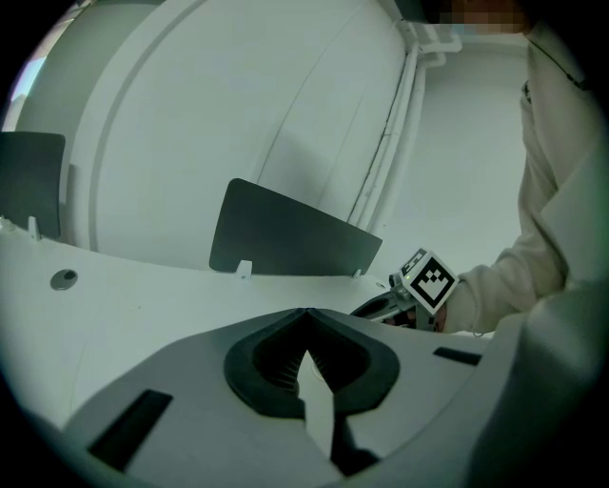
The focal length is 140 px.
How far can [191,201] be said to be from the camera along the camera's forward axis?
300 mm

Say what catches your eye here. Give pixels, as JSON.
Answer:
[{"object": "bare white table", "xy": [125, 304]}]

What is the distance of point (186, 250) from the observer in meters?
0.333

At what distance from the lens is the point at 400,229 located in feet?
2.333

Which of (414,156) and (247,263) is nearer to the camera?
(247,263)

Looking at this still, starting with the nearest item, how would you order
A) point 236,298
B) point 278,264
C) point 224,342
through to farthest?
point 224,342 → point 236,298 → point 278,264

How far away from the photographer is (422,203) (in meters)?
0.660

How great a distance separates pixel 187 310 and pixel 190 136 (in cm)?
38.3

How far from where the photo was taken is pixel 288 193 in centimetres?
43.9

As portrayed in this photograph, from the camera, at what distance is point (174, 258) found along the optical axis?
0.320 metres

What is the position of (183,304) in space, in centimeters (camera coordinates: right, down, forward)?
(-25.0, 12.9, 22.9)

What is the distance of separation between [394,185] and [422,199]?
20.1cm

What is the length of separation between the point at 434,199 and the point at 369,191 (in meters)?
0.430

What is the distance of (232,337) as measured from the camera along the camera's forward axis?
2.56 inches

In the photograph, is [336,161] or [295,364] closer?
[295,364]

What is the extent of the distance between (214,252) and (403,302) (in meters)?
0.402

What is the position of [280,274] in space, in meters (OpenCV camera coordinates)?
(-0.081, 0.105, 0.454)

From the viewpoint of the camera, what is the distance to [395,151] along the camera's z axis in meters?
0.613
